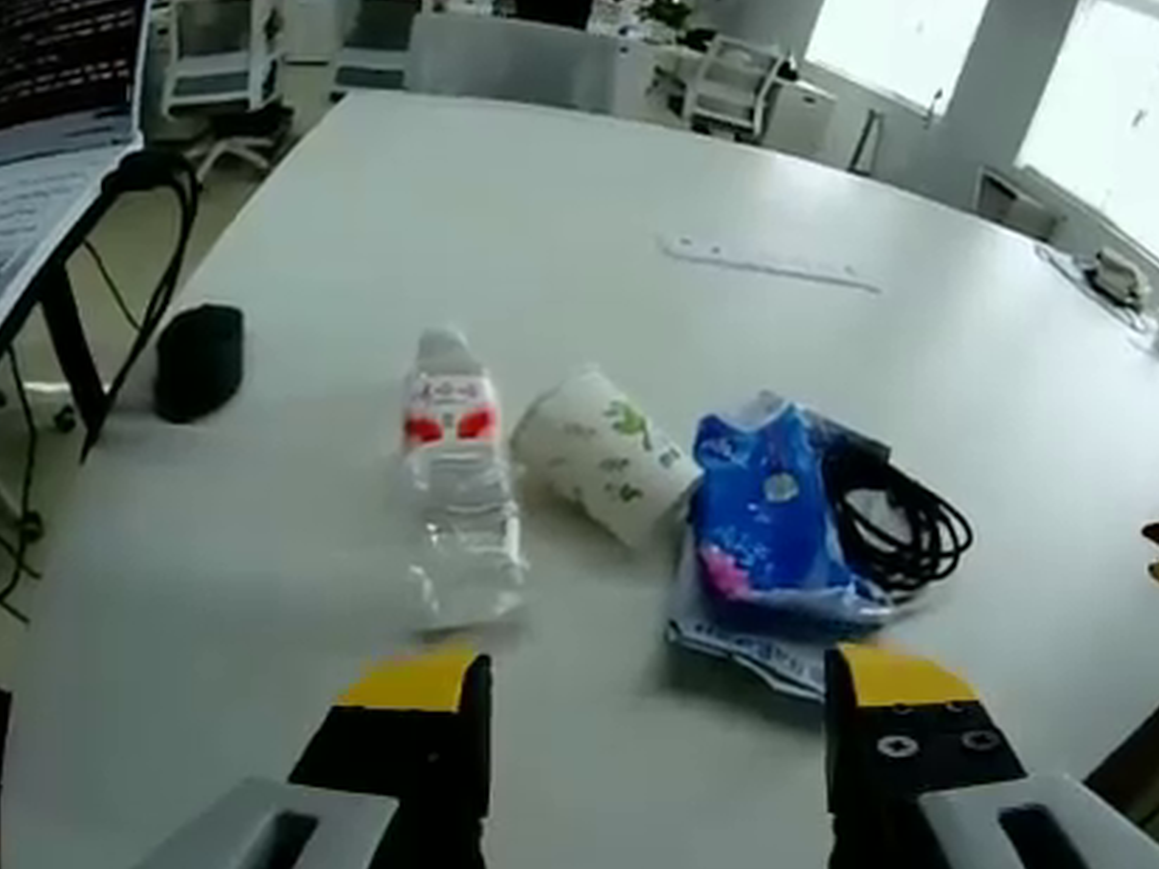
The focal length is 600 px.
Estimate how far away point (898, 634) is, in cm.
29.4
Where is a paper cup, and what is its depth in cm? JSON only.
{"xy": [589, 442], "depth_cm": 27.3}
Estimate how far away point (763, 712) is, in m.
0.24
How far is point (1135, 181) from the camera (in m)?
1.92
